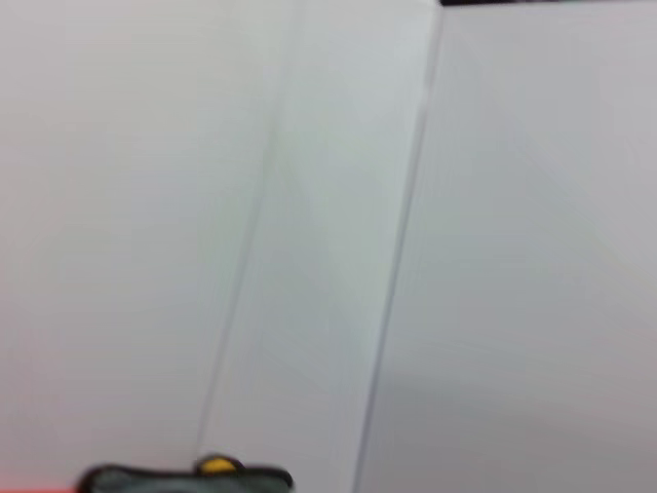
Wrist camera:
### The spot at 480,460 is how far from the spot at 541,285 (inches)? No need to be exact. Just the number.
10

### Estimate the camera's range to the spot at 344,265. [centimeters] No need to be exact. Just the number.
83

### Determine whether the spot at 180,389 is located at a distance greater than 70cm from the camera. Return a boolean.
False

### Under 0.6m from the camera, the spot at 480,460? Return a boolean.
False

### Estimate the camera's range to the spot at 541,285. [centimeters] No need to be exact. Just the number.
90

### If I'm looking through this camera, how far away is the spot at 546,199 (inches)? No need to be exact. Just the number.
37

